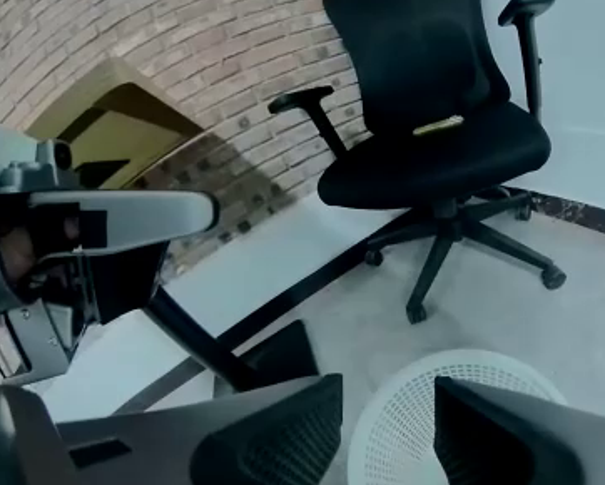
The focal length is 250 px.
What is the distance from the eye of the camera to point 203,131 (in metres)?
0.799

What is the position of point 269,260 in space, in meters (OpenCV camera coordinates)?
(-0.122, 0.064, 0.966)

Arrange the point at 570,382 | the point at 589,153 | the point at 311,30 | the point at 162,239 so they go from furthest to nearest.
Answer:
the point at 311,30 > the point at 589,153 > the point at 570,382 > the point at 162,239

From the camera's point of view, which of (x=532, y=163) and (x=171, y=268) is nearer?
(x=532, y=163)

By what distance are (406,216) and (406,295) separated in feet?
1.346

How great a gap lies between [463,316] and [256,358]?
67.7 centimetres

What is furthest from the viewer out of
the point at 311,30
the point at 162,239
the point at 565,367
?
the point at 311,30

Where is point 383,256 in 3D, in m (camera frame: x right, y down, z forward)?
(0.321, 0.057, 0.976)

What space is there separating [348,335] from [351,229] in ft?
1.388

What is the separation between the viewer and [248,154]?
859 mm

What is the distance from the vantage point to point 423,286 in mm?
618

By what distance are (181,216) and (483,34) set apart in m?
0.862

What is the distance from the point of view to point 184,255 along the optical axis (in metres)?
0.907

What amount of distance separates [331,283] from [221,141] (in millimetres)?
655

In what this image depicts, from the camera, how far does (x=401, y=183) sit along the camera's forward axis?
1.472 feet

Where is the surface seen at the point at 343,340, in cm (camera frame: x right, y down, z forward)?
(11.7, 30.7, 75.4)

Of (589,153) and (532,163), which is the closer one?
(532,163)

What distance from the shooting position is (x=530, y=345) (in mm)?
398

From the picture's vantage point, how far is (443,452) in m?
0.078

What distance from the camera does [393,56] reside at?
66.6cm

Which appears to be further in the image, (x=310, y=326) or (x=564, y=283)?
(x=310, y=326)

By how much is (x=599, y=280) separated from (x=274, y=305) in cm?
110.2

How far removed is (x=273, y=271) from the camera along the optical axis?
0.974m
